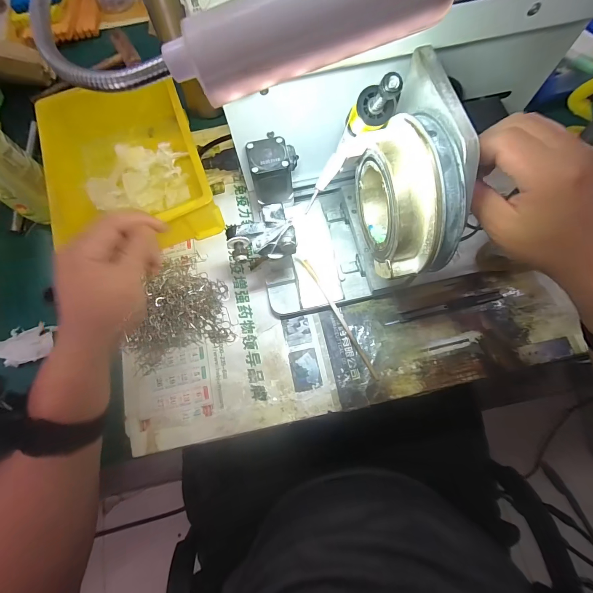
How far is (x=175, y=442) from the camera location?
0.341m

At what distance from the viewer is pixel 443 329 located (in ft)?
1.204

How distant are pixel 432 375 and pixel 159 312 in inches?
12.76

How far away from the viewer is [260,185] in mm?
337

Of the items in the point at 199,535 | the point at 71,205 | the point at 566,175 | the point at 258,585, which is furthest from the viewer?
the point at 199,535

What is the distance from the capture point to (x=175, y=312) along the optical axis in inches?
14.84

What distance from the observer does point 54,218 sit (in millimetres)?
354

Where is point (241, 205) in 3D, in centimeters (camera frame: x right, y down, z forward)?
(-7.5, -12.4, 43.0)

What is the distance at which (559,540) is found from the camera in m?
0.397

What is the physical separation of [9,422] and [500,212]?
0.414m

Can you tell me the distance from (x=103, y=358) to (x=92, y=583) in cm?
103.7

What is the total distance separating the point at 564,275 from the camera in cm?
23.3

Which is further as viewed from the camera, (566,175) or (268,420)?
(268,420)

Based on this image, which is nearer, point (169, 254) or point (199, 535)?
point (169, 254)

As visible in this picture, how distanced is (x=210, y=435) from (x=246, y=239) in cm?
21.7

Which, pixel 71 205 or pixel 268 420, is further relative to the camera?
pixel 71 205

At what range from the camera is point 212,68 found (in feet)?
0.308

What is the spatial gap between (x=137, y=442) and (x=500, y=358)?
1.347 feet

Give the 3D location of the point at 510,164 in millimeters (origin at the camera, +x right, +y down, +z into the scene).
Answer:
(145, -89, 212)

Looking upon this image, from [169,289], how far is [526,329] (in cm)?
42.3

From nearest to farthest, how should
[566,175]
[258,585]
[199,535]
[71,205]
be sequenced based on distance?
[566,175] < [258,585] < [71,205] < [199,535]

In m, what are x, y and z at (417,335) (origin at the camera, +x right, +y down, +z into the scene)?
(0.140, 0.045, 0.364)

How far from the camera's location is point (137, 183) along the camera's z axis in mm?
402
